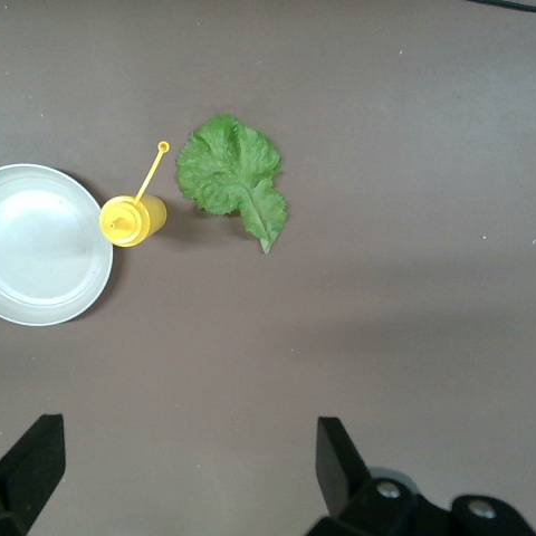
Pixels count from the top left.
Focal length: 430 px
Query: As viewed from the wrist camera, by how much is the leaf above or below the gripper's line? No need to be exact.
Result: Up: 6 in.
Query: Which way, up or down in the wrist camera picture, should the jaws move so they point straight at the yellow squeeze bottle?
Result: Up.
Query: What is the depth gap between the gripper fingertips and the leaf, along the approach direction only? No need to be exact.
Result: Approx. 14 in.
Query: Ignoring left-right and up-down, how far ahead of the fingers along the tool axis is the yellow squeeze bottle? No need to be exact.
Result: Approx. 10 in.
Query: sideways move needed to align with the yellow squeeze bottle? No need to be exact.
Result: Left: 3 in.
